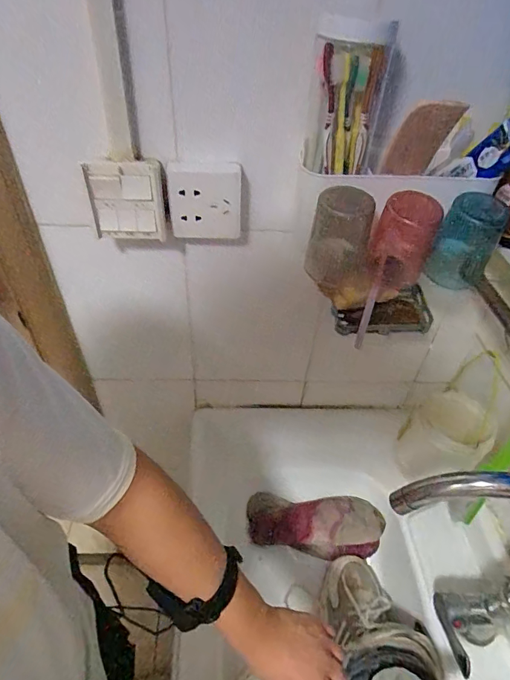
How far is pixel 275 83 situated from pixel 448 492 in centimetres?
40.8

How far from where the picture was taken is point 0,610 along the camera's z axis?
0.285 metres

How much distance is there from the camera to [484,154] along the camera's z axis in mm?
424

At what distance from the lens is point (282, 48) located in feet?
1.223

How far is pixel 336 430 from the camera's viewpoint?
788 mm

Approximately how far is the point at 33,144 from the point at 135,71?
0.436 feet

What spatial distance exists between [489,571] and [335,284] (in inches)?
18.61

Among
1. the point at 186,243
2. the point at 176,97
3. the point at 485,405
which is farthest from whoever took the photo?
the point at 485,405

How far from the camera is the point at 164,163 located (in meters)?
0.471

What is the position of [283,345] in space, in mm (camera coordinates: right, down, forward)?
(49, 10, 733)

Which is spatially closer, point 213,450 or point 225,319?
point 225,319

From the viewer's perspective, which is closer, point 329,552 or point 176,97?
point 176,97

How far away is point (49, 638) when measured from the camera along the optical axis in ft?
1.102

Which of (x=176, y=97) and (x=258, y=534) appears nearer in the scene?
(x=176, y=97)

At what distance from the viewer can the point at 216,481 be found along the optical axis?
2.445 ft

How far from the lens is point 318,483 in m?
0.767

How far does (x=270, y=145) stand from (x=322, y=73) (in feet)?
0.289

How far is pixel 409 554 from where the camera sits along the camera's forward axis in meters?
0.693

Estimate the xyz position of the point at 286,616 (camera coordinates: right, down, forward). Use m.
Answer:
(0.035, 0.306, 0.466)

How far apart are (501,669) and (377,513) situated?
0.253 metres

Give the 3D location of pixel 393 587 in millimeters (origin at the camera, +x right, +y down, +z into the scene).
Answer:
(227, 408, 693)

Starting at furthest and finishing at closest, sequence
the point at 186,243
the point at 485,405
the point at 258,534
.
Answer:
the point at 258,534 → the point at 485,405 → the point at 186,243

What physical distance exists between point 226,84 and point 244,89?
19 mm
